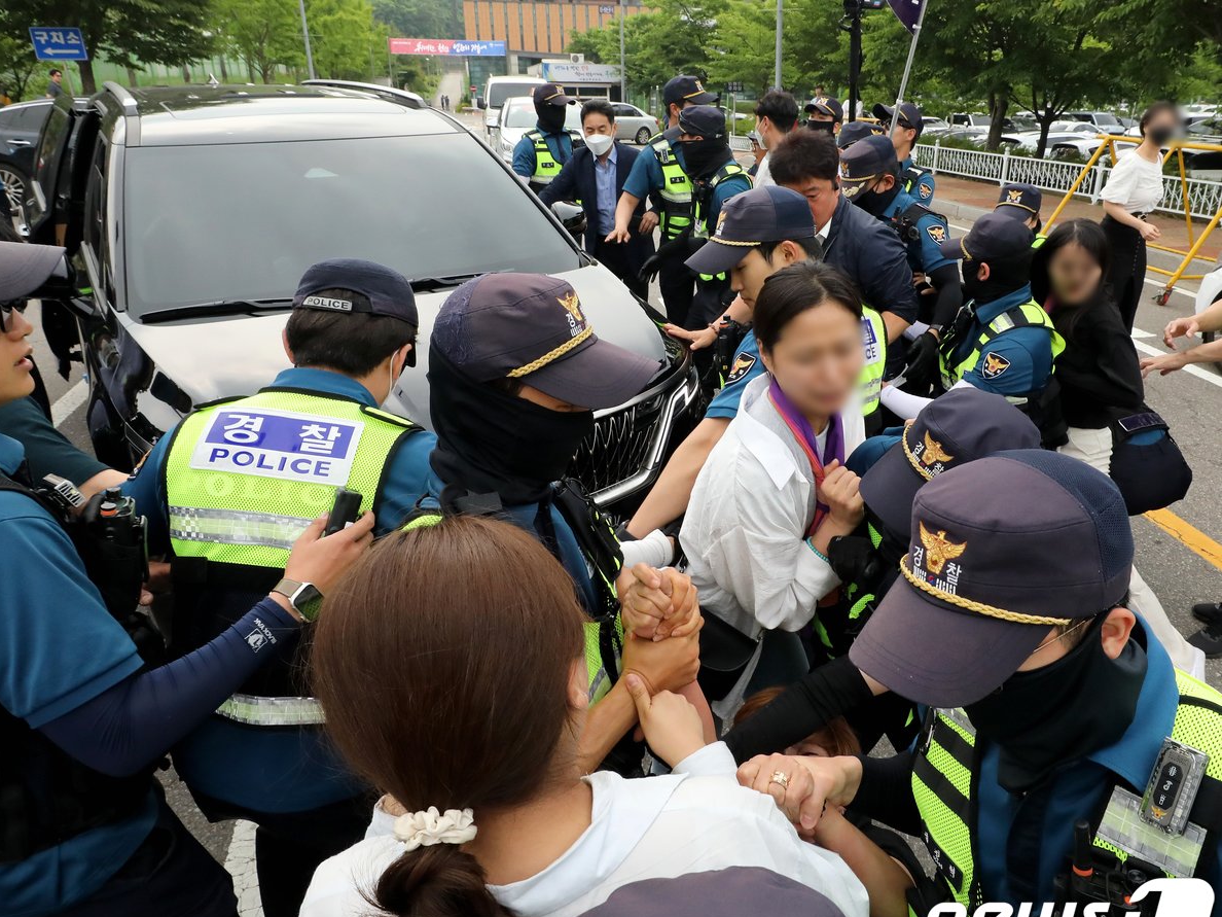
The distance between the lens and the police cap at (998, 572) is 92.8 centimeters.
The surface at (1200, 769) has a depth from the camera of 89.9 centimeters.
In this photo, of the face mask at (1055, 710) and the surface at (113, 795), the more distant one is the surface at (113, 795).
In camera coordinates, the surface at (43, 597) has a depth of 98.2 centimeters.
The distance separating the police cap at (998, 572) and the face mask at (1055, 710) is roughly 14.1 centimeters.
In the real scene, the surface at (306, 534) and the surface at (113, 795) are separated by 33.2 centimeters, point to point.
From the lens, the surface at (306, 534) is about 113.5 centimeters away.
